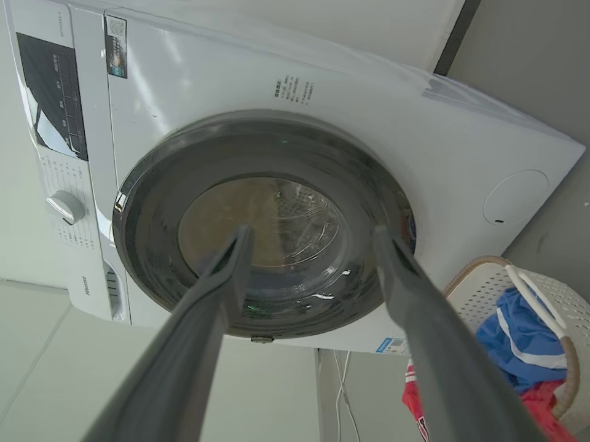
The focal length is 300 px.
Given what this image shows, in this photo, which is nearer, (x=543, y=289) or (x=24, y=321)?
(x=543, y=289)

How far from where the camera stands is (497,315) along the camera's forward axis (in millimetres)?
545

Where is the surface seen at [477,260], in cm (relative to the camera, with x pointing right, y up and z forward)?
(29.7, -6.5, 48.3)

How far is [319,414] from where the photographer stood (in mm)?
1314

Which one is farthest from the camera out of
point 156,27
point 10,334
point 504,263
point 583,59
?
point 10,334

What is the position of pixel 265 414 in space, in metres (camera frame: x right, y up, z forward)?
(-0.126, -0.806, 1.270)

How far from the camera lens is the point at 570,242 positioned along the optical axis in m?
0.48

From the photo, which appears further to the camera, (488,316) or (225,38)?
(488,316)

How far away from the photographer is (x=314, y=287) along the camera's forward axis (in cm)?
63.5

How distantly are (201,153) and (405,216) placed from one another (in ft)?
0.98

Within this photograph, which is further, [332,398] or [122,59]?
[332,398]

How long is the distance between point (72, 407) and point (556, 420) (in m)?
1.46

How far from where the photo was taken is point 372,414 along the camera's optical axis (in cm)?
103.7

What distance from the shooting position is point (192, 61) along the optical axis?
1.192 feet

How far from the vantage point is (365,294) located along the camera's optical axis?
1.866ft

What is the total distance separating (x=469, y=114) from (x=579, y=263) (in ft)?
1.02

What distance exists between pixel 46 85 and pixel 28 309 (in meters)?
1.44

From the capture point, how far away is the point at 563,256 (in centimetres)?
48.7

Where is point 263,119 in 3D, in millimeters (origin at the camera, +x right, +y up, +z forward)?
(-37, 121, 363)

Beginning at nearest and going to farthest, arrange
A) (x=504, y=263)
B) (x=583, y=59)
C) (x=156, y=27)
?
(x=156, y=27) < (x=504, y=263) < (x=583, y=59)

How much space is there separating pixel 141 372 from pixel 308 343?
28.68 inches

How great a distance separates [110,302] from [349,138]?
1.883 feet

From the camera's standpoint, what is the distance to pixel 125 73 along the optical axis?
373mm
